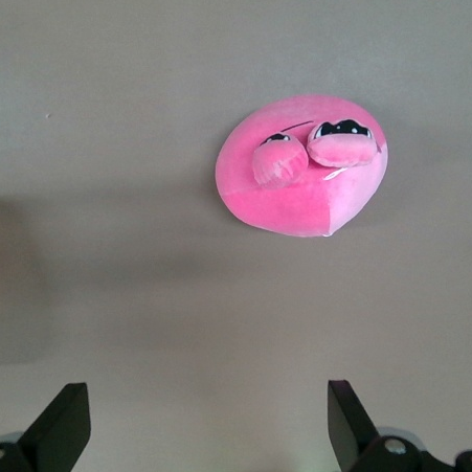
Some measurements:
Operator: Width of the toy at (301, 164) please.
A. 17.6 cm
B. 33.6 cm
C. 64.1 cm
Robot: A.
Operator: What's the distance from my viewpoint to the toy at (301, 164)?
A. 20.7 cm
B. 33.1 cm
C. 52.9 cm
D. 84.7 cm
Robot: B.
